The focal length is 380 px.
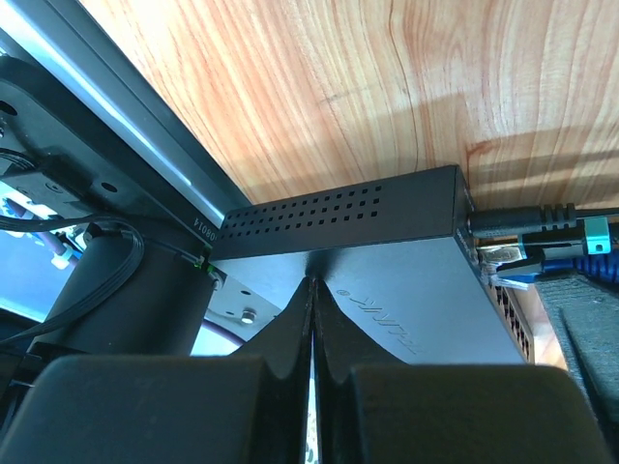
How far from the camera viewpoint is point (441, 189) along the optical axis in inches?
4.28

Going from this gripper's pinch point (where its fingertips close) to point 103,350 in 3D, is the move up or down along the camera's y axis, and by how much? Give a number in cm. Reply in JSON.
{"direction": "down", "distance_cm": 2.4}

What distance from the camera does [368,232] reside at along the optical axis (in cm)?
11.6

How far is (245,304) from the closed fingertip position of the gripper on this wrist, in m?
0.12

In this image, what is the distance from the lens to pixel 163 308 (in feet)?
0.53

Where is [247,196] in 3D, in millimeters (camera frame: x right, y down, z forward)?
(-28, -15, 153)

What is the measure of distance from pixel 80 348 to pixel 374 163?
130mm

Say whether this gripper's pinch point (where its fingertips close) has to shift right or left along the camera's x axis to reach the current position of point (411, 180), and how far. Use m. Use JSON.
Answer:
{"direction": "right", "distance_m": 0.031}

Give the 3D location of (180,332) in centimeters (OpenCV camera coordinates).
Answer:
(-6.0, 4.3, 16.6)

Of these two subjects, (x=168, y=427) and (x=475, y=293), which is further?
(x=475, y=293)

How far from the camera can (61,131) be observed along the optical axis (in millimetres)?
126

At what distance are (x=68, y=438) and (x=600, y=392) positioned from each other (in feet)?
0.54

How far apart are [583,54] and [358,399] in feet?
0.28

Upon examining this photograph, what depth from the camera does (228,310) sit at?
0.27m

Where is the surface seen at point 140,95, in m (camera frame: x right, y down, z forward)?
(-0.057, -0.046, 0.123)

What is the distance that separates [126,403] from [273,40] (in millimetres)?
85

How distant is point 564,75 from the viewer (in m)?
0.08

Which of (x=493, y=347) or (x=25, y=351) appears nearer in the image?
(x=25, y=351)

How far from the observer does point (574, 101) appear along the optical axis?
0.284 feet

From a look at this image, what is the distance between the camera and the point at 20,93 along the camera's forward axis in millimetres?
113

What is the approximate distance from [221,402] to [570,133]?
0.340 feet

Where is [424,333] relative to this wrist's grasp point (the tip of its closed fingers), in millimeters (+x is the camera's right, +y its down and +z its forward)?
(48, 23, 16)

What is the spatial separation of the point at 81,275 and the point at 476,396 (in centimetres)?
17.3

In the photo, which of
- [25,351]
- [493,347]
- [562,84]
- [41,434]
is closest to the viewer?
[41,434]

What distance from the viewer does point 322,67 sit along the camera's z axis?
93mm

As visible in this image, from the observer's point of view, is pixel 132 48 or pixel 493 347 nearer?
pixel 132 48

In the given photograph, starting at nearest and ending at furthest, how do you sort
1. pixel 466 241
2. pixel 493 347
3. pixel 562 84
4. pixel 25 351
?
pixel 562 84 → pixel 466 241 → pixel 25 351 → pixel 493 347
